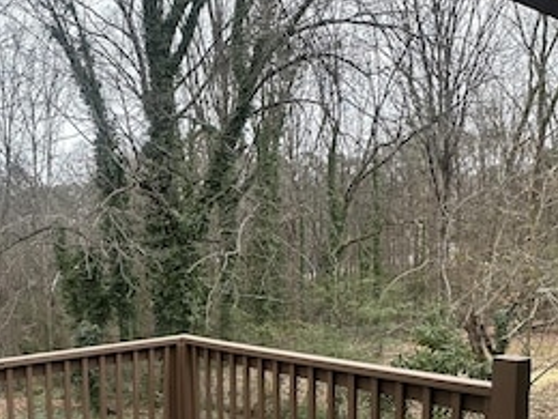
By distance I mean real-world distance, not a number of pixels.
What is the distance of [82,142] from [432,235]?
15.1 ft

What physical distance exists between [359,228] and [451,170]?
1332 millimetres

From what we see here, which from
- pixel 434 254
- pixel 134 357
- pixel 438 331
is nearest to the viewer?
pixel 134 357

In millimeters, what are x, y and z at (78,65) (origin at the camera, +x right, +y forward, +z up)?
(-2583, 7830, 1815)

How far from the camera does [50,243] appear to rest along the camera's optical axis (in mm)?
7866

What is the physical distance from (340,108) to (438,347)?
3.77 metres

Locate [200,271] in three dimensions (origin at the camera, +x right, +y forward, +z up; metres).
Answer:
(-1.01, 7.66, -0.79)

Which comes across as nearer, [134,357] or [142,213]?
[134,357]

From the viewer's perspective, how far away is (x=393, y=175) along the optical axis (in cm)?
938

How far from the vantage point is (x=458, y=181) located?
866cm

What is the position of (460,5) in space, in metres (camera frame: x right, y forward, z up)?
(2.07, 9.07, 2.42)

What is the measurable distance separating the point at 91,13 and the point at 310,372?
6449 millimetres

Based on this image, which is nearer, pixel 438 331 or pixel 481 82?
pixel 438 331

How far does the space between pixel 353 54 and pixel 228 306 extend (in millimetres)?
3480

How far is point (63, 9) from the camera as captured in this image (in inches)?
308

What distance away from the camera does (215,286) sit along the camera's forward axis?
7655 mm

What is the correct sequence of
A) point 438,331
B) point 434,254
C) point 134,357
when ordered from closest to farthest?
point 134,357 < point 438,331 < point 434,254

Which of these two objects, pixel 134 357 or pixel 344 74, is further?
pixel 344 74

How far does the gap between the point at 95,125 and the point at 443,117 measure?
4.46m

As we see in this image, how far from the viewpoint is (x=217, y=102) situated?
8.06 m

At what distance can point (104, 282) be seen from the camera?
7.68 m

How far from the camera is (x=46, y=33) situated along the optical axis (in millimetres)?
7964

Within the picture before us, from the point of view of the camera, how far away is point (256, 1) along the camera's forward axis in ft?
26.5
